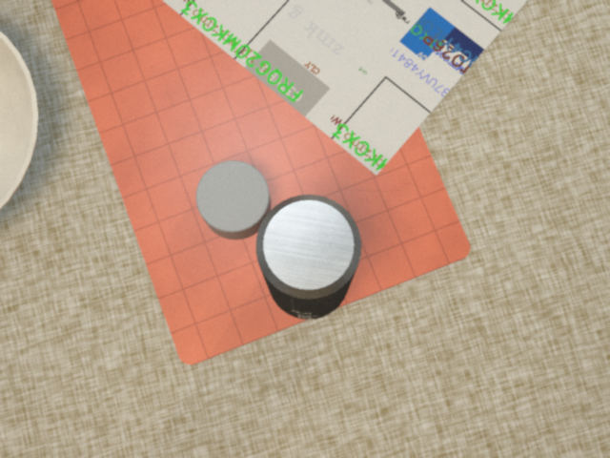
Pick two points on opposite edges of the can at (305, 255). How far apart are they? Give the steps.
Physical size ~ 5.2 cm
Endpoints: (257, 236), (354, 274)
Size in pixels = sqrt((354 - 257)**2 + (274 - 236)**2) = 104 px
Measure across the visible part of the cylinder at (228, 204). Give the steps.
Physical size ~ 4.8 cm
Endpoints: (213, 231), (252, 166)
Size in pixels = sqrt((252 - 213)**2 + (231 - 166)**2) = 76 px
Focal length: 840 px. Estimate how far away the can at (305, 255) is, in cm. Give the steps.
Depth = focal length * physical size / size in pixels = 840 * 5.2 / 104 = 42.0 cm
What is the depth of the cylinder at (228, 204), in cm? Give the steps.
Depth = focal length * physical size / size in pixels = 840 * 4.8 / 76 = 53.1 cm
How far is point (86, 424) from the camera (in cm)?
53.5
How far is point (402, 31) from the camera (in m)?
0.581
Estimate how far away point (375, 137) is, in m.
0.566
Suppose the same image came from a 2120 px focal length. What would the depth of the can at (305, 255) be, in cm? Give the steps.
Depth = focal length * physical size / size in pixels = 2120 * 5.2 / 104 = 106.0 cm
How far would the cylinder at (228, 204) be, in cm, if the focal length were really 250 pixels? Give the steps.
Depth = focal length * physical size / size in pixels = 250 * 4.8 / 76 = 15.8 cm
